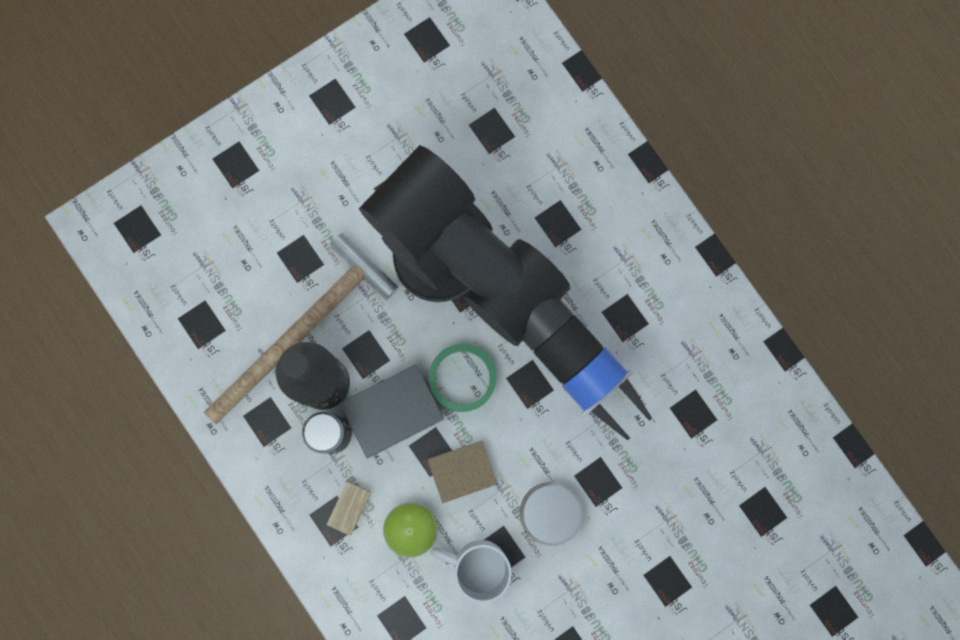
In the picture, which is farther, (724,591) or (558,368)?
(724,591)

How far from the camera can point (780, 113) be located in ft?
8.555

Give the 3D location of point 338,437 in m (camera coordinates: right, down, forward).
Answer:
(-0.180, 0.149, 1.422)

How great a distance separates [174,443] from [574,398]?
130.2 centimetres

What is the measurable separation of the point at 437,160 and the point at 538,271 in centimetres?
21.3

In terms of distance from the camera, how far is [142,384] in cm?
248.4

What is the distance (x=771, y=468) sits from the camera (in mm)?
1568

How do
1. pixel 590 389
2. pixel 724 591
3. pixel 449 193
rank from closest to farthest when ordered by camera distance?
1. pixel 449 193
2. pixel 590 389
3. pixel 724 591

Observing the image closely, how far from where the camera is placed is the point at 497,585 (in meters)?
1.532

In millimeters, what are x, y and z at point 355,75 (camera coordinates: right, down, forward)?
(-180, -354, 1619)

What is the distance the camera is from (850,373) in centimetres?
253.7

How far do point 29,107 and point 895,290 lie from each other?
6.639 ft

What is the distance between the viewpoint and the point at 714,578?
154.7 centimetres

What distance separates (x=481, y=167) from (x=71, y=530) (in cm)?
139.7

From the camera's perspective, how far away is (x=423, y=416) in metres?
1.512

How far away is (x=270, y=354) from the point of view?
1.540m

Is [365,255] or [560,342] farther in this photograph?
[365,255]

